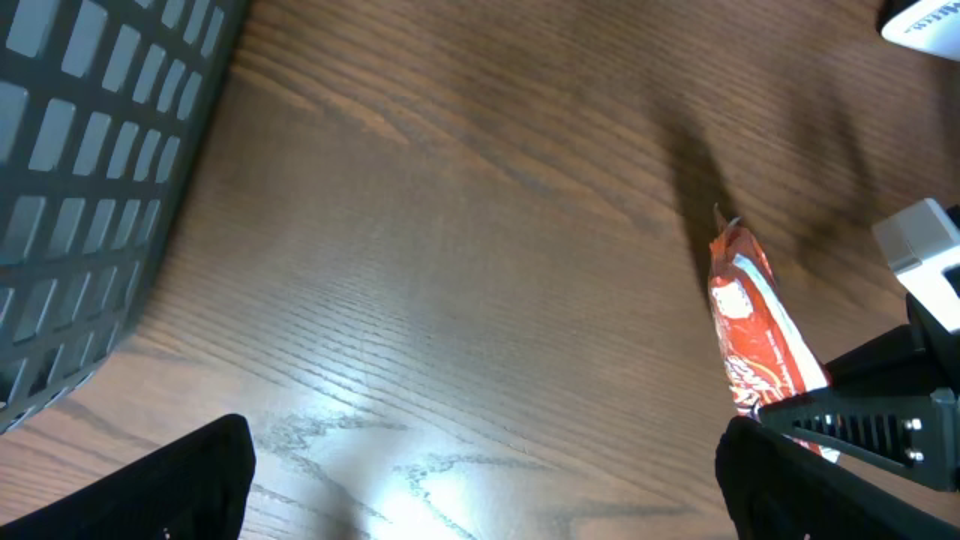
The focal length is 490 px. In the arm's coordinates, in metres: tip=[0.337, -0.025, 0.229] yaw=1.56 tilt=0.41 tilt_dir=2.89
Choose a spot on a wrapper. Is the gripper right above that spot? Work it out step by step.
Wrapper: at (774, 372)
Where the gripper would land: (445, 299)
Gap right in the picture: about 0.163 m
Gap up in the picture: about -0.025 m
Picture right, in the arm's axes = (cos(yaw), sin(yaw)) = (cos(1.56), sin(1.56)) = (0.011, 1.000)
Picture up, in the arm's axes = (-sin(yaw), cos(yaw)) = (-1.000, 0.011)
Move = gap right * picture right + gap up * picture up = 0.163 * (0.011, 1.000) + (-0.025) * (-1.000, 0.011) = (0.027, 0.163) m
New position = tip + move = (0.337, -0.025) + (0.027, 0.163) = (0.364, 0.138) m
Distance to move = sqrt(0.027^2 + 0.163^2) = 0.165 m
Lined up (within 0.02 m)? 0.165 >= 0.02, so no
